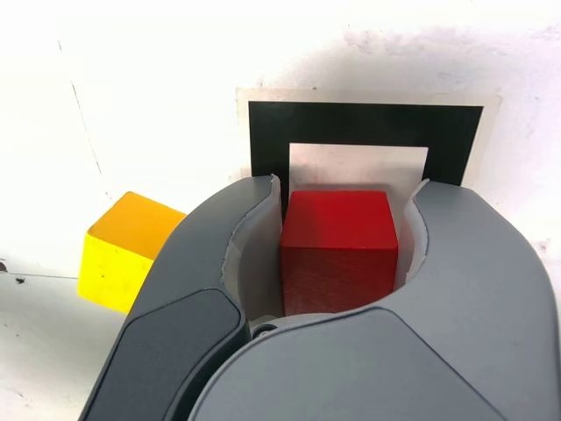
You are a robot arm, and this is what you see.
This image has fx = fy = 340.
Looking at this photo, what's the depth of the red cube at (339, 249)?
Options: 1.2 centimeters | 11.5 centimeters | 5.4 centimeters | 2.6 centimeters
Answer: 11.5 centimeters
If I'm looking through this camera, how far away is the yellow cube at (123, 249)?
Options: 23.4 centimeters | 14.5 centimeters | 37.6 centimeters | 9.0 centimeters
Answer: 14.5 centimeters
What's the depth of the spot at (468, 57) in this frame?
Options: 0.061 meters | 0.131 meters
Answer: 0.131 meters
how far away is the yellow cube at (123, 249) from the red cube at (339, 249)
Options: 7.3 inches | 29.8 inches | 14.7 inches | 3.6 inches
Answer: 3.6 inches
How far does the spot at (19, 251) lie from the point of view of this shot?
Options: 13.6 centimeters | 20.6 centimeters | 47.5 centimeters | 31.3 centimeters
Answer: 20.6 centimeters
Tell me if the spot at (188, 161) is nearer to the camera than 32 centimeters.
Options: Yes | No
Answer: Yes
